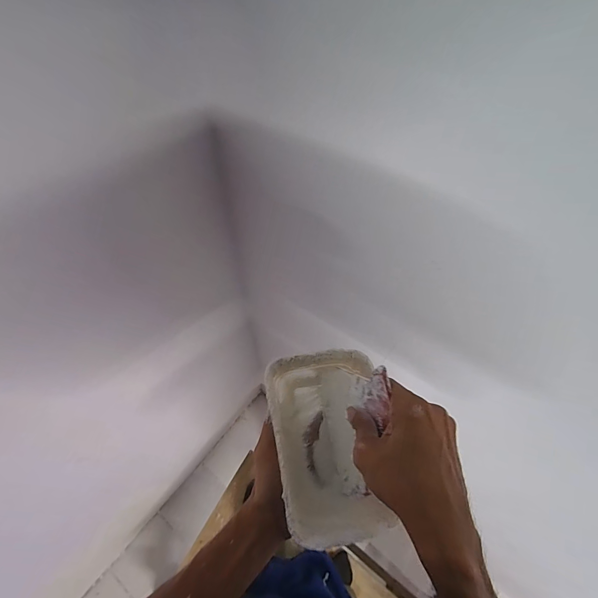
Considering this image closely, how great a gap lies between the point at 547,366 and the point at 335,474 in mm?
1825

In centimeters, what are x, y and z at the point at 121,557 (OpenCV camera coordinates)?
(-80.4, 117.1, 144.4)

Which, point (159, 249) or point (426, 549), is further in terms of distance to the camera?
point (159, 249)

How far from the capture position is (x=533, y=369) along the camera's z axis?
5.816 feet

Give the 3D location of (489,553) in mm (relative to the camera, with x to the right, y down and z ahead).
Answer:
(1074, 1435, 1867)

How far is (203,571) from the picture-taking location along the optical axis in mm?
310

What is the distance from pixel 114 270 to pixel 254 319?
54.8 cm

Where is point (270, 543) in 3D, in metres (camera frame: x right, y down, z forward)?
(-0.029, 0.249, 0.330)

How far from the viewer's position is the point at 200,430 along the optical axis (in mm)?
1225

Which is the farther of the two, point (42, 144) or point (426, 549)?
point (42, 144)

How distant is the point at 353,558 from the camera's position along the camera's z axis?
45.00 inches

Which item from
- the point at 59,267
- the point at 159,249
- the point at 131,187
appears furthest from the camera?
the point at 159,249

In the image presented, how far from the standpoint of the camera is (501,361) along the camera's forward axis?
191.1 centimetres

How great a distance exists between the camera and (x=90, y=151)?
0.347 m

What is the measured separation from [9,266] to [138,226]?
0.167 metres

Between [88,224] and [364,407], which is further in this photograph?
[88,224]

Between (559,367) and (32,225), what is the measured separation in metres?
2.072

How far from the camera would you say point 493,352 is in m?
1.912

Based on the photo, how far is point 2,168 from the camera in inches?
10.01

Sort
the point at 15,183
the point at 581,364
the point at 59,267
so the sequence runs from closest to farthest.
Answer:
the point at 15,183
the point at 59,267
the point at 581,364

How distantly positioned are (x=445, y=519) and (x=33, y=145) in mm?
437

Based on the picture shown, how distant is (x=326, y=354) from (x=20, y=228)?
314mm

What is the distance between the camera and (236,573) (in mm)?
313
